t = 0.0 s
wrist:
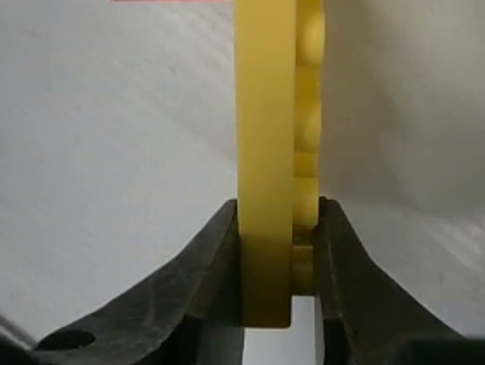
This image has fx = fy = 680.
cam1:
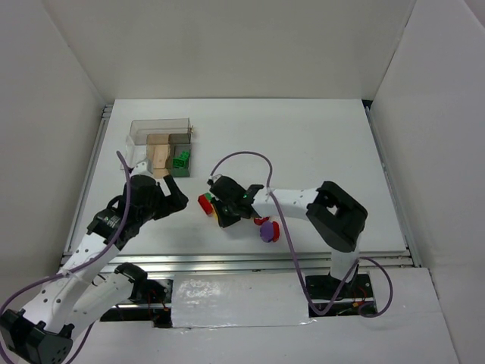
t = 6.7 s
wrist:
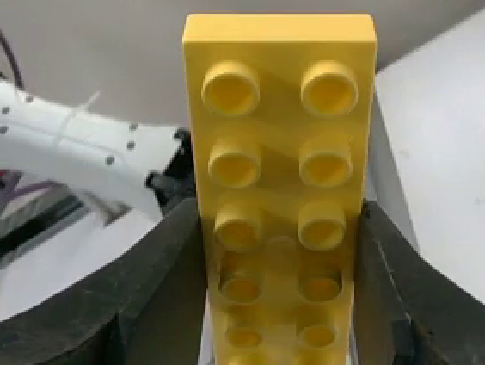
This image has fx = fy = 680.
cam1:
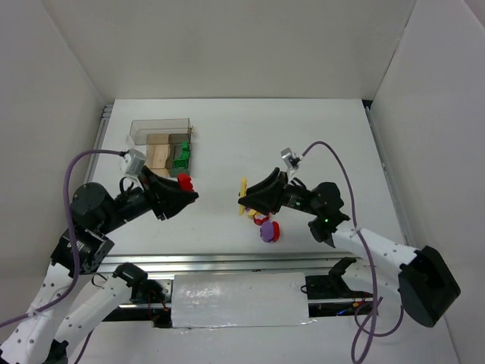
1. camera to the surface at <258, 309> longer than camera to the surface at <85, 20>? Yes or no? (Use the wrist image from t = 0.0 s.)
no
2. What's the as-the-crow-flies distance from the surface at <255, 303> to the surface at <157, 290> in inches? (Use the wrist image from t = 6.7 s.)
around 1.9 inches
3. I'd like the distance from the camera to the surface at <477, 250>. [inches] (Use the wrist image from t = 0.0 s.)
around 5.9 inches
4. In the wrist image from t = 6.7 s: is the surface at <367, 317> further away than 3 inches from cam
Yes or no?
yes
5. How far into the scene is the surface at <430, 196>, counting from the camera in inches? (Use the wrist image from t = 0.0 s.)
around 5.9 inches
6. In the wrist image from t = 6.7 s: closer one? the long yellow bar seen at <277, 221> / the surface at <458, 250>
the long yellow bar seen at <277, 221>
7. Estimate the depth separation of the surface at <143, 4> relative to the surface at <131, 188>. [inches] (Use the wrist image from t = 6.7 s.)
around 9.3 inches
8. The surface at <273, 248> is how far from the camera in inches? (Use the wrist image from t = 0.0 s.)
around 4.8 inches
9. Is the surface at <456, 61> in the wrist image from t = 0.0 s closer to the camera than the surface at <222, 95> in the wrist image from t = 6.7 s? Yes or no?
no
